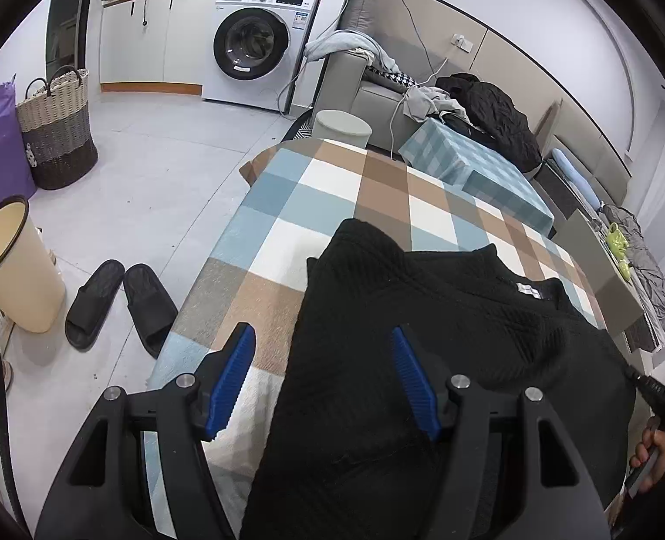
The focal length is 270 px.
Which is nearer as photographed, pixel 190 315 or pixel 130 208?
pixel 190 315

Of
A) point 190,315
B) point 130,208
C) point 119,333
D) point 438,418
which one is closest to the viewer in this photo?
point 438,418

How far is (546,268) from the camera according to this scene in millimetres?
364

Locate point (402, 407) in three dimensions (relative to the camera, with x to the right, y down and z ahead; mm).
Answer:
(48, 92, 158)

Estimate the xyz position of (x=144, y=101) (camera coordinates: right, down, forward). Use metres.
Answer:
(-1.508, -1.353, 1.422)

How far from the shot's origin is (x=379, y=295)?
0.701 ft

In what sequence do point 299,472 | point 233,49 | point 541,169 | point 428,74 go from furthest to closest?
point 541,169 > point 428,74 > point 233,49 > point 299,472

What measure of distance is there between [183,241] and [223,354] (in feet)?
2.92

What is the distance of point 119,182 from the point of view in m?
0.89

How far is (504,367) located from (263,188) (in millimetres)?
303

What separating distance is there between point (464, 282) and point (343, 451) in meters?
0.20

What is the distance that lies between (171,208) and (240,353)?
1.04 metres

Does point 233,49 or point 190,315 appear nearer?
point 190,315

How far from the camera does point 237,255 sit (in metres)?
0.21

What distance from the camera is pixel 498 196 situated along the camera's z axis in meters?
0.89

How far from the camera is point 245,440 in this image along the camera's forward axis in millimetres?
132

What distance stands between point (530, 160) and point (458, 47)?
129.6 centimetres

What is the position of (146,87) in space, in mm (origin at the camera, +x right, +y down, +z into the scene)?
(-1633, -1607, 1502)

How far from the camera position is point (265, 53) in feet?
4.25

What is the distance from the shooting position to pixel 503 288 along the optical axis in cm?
26.3

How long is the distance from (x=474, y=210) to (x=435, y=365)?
0.40 meters

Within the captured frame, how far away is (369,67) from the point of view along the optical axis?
4.086 ft

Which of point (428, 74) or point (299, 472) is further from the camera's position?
point (428, 74)
